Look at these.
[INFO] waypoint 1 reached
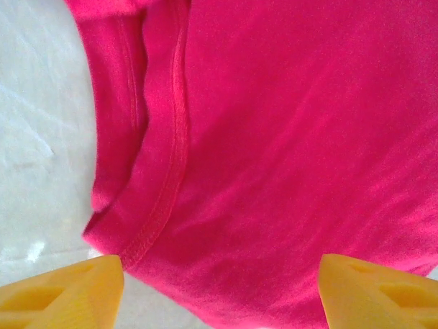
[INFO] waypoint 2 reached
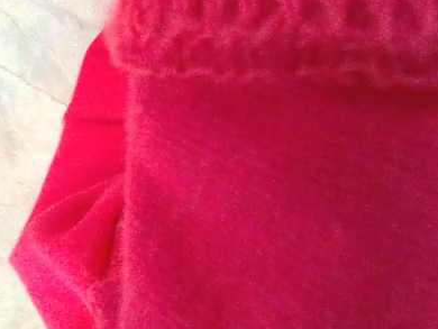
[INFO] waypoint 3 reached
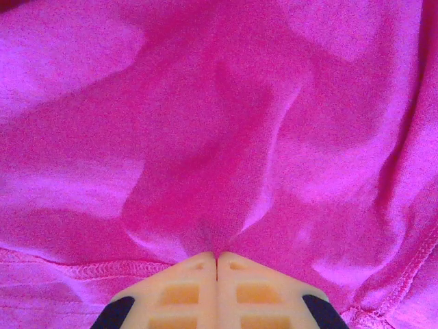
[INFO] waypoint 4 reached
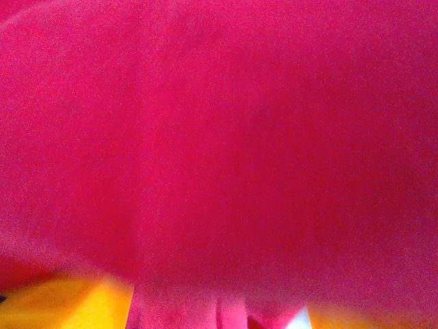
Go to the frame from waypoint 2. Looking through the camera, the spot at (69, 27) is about 19.0 cm away.
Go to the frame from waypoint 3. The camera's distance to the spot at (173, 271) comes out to 7.5 cm.
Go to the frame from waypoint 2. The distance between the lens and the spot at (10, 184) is 18.5 cm.
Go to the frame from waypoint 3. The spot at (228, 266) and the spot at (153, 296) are 2.4 cm apart.
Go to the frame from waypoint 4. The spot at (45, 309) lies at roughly 6.2 cm from the camera.
